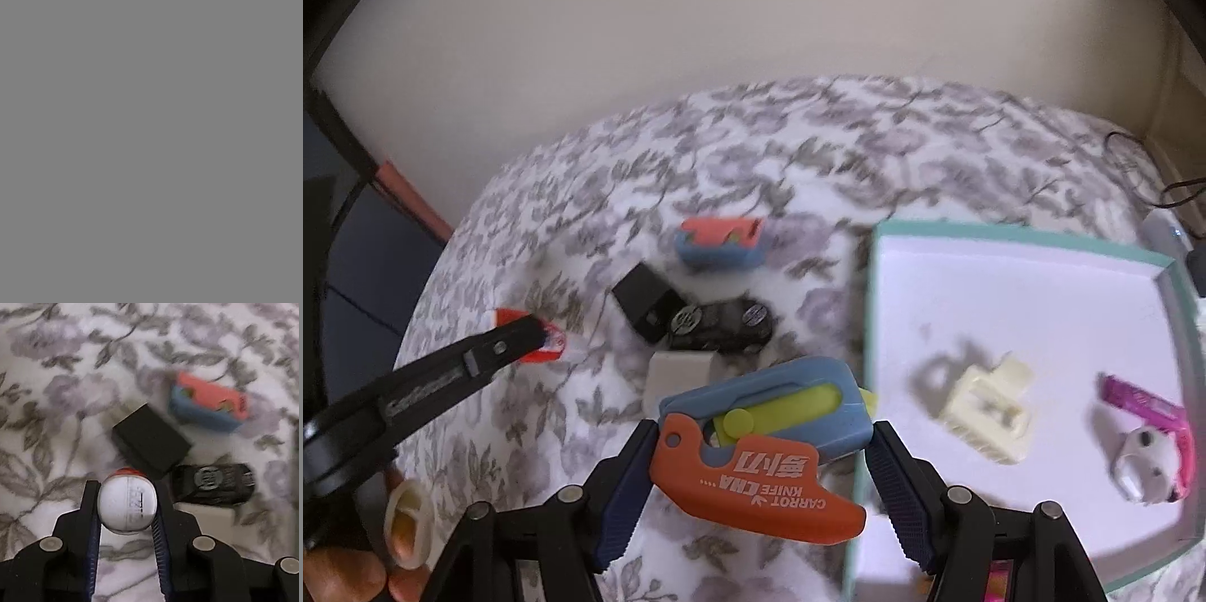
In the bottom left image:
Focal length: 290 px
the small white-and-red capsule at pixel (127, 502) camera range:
3.9in.
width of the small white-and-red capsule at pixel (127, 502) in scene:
0.8in.
